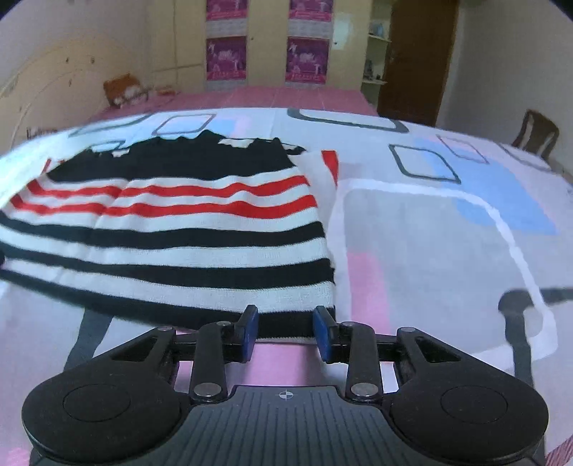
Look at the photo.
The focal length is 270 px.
Input: How far does the spot at pixel (280, 84) lie from the point of view of this shot?
A) 187.8 inches B) 17.9 inches C) 85.8 inches D) 39.2 inches
Output: C
Input: distance the spot at pixel (105, 207) and the spot at pixel (487, 86)
A) 122.5 inches B) 252.1 inches C) 518.9 inches
Output: A
Input: What depth would a depth sensor at the camera report for the spot at pixel (100, 313)?
A) 18.7 inches B) 6.2 inches C) 3.6 inches D) 10.8 inches
Output: B
Input: What's the range from the camera to the spot at pixel (511, 253)?
A) 14.2 inches B) 9.4 inches C) 21.4 inches
Output: B
